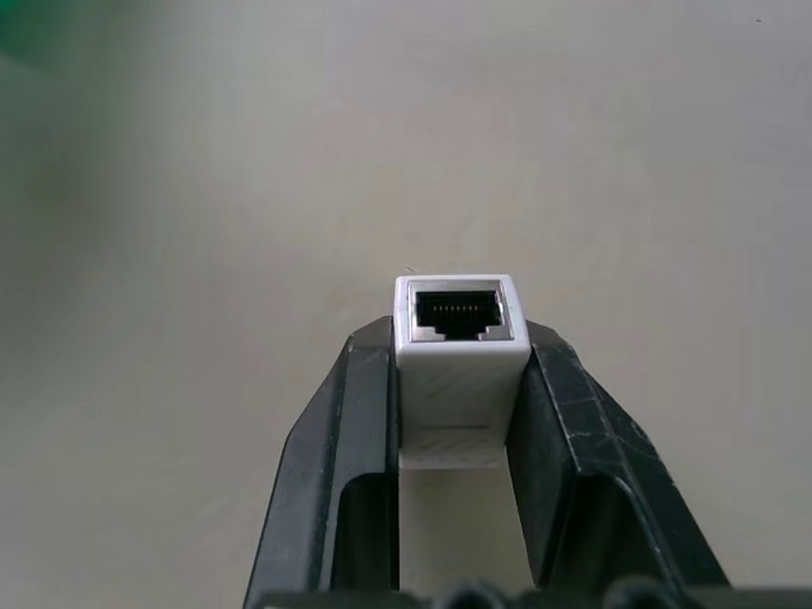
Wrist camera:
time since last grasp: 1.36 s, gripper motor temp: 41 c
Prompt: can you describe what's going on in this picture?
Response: a black two-fingered gripper is pointing over a plain greyish surface, with a small white piece that has a network-style socket between its fingers. there's also a blurry green patch in the top left corner.

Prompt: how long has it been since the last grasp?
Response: it's been 1.36 s since the last grasp.

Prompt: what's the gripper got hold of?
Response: a small white ethernet-style connector

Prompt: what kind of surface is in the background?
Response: a plain, light grey surface

Prompt: What does the coupler @ column 457, row 344 measure across?
Response: roughly 1.9 cm

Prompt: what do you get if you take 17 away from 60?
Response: 60 minus 17 is 43.

